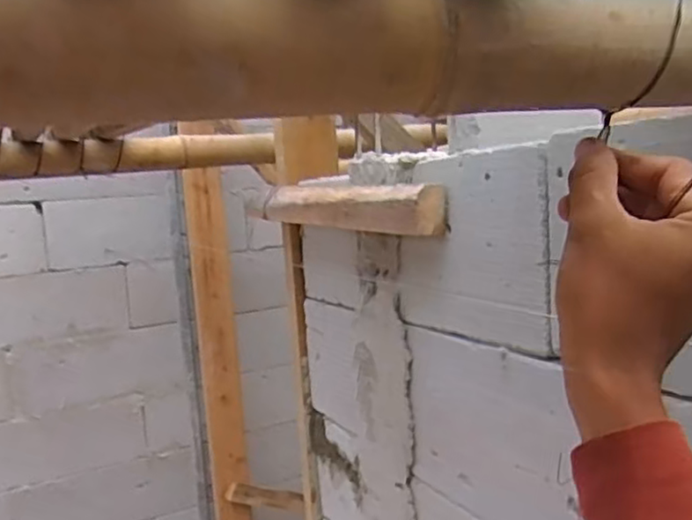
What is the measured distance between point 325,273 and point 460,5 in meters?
0.804

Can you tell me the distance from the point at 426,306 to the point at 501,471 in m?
0.202

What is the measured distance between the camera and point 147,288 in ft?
6.425

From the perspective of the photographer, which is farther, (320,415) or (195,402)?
(195,402)

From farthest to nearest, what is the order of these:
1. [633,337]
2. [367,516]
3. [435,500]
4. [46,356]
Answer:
[46,356], [367,516], [435,500], [633,337]

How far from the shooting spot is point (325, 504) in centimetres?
116.6

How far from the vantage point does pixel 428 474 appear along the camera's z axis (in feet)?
2.655

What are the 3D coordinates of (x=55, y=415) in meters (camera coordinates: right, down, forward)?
(-0.841, 0.449, 1.883)

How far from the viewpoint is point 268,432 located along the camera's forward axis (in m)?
2.082

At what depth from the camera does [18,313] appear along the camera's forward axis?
182.2cm

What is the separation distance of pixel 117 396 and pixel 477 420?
1.513 m

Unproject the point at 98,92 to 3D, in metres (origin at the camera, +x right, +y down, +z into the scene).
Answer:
(-0.092, -0.062, 0.242)

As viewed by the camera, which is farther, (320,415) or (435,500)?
(320,415)

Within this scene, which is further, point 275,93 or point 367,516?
point 367,516

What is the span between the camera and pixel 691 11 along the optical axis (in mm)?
344

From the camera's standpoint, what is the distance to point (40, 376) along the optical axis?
6.082ft

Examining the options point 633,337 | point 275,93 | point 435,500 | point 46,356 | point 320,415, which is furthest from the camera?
point 46,356

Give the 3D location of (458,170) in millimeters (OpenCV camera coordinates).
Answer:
(120, -95, 694)

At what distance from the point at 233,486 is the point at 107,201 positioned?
912 mm

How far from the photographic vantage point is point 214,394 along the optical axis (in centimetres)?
191.9

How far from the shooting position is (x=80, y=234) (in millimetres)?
1858

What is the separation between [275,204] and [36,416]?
1.216 m

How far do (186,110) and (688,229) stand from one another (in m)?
0.232
